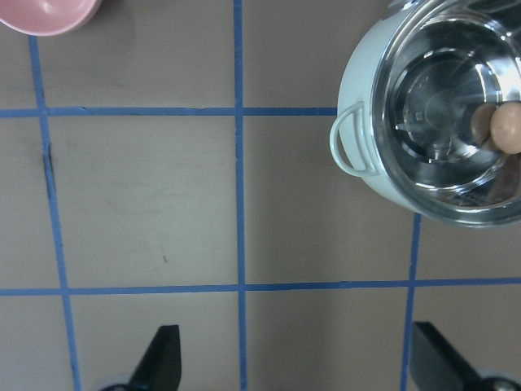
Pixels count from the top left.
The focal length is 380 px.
**Tell me which way, left or right, the TCP should go for the egg at (x=505, y=121).
A. left
B. right**
B.

**Distance from the jaw tips to the egg at (x=505, y=121) along the approach axis?
A. 13.4 centimeters
B. 6.4 centimeters
C. 28.0 centimeters**
C.

